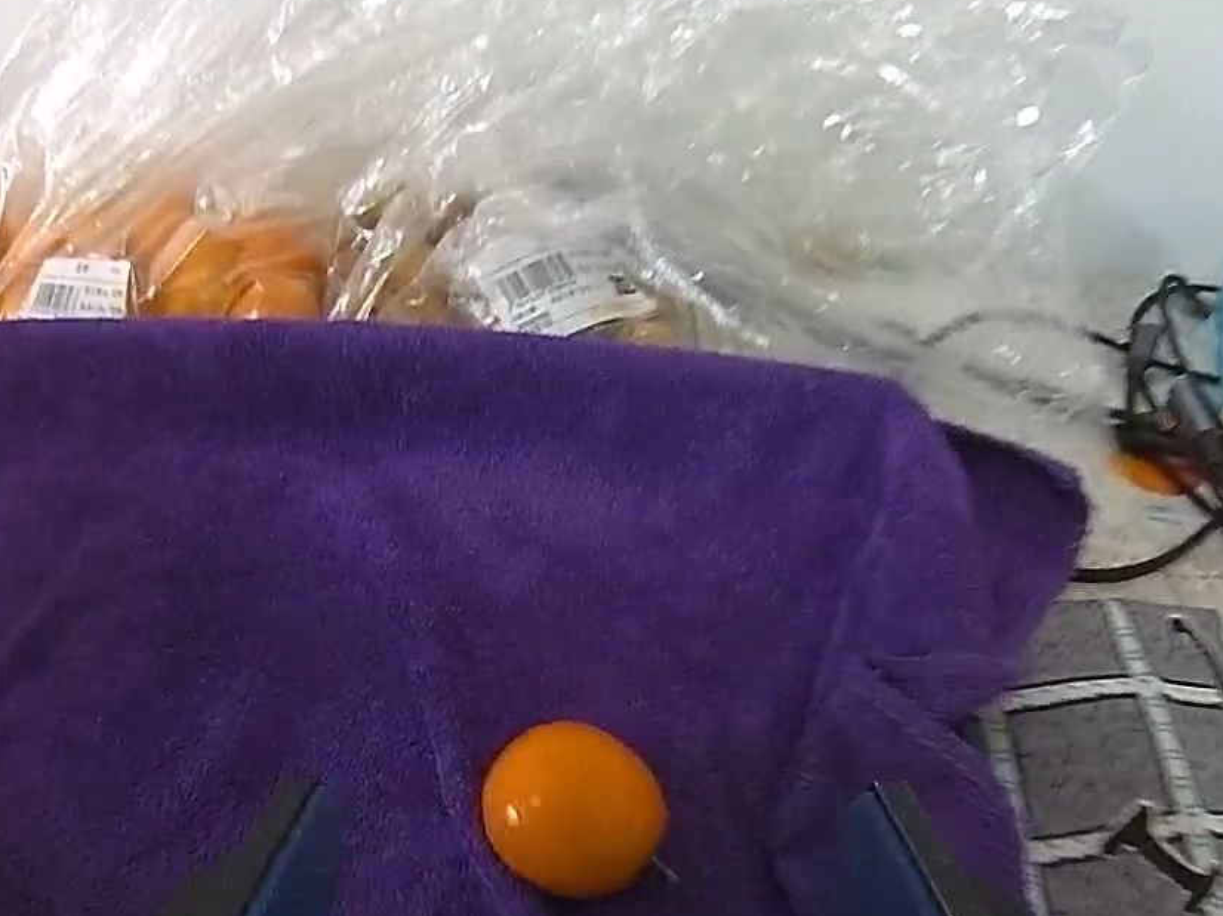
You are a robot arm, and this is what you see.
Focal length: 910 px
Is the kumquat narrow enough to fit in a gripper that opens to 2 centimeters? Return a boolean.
False
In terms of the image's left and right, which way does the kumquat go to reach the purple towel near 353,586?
Left.
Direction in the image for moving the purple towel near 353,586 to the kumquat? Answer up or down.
Down.
